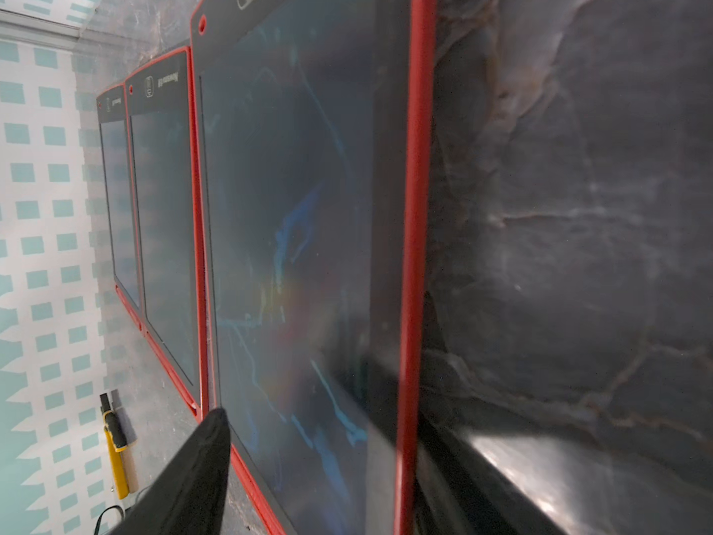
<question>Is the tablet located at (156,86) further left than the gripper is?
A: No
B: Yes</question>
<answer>B: Yes</answer>
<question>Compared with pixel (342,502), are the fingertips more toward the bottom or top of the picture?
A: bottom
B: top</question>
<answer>B: top</answer>
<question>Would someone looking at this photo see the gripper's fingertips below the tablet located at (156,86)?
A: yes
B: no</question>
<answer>A: yes</answer>
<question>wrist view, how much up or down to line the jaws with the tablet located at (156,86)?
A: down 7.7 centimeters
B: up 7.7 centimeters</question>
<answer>B: up 7.7 centimeters</answer>
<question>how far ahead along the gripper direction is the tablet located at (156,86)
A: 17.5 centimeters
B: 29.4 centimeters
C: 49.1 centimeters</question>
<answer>A: 17.5 centimeters</answer>
